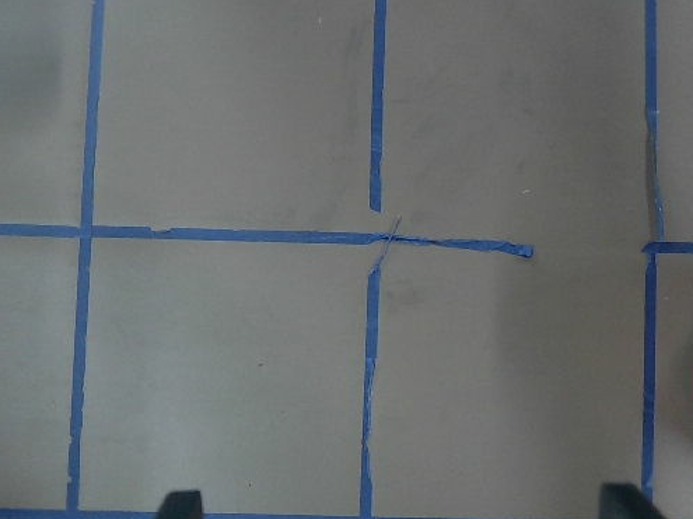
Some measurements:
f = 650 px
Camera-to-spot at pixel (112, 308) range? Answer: 543mm.
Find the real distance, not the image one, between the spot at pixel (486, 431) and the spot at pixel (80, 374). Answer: 342mm.
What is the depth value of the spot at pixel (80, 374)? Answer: 539mm.
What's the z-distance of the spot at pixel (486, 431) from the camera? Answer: 542mm.
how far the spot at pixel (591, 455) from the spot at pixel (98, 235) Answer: 453mm.
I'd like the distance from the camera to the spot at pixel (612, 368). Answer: 547mm.
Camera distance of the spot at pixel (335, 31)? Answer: 559mm.
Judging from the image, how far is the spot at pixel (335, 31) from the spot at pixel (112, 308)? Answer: 301mm.
